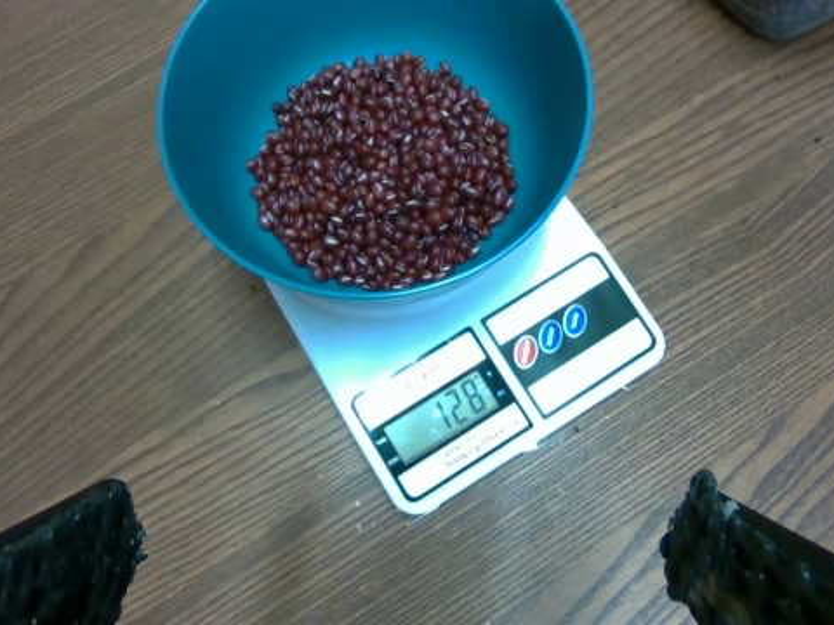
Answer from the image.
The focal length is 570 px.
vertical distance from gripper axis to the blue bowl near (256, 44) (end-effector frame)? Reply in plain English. Roughly 7.0 cm up.
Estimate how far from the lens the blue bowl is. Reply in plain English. I'd say 25.6 cm.
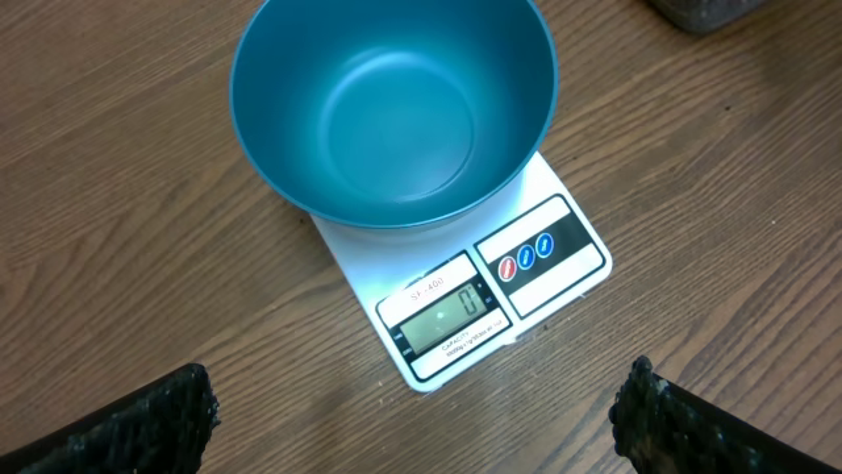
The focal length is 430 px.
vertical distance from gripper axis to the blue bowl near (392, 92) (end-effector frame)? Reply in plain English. Roughly 3.4 cm up.
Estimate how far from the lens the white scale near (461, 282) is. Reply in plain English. I'd say 26.8 cm.
